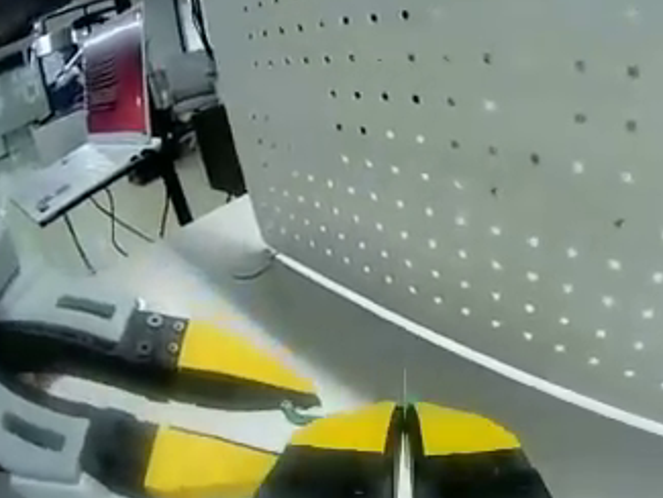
Q: Range to the surface at x=315, y=286?
a. 23.6 cm b. 12.1 cm c. 45.9 cm d. 89.3 cm
A: c. 45.9 cm
Q: How far from the camera would you say the surface at x=211, y=288 is?
a. 49.4 cm b. 97.8 cm
A: a. 49.4 cm
Q: distance from camera to the surface at x=539, y=123?
a. 9.1 cm b. 4.4 cm c. 18.9 cm d. 38.9 cm
A: c. 18.9 cm
Q: Where along the depth axis is the surface at x=164, y=274, counting from the camera?
a. 54.5 cm b. 34.2 cm
A: a. 54.5 cm
Q: What's the distance from my viewpoint to the surface at x=198, y=429?
a. 32.2 cm b. 64.9 cm
A: a. 32.2 cm
Q: Distance from camera: which is greater, the surface at x=196, y=254 or the surface at x=349, y=207?
a. the surface at x=196, y=254 b. the surface at x=349, y=207
A: a. the surface at x=196, y=254
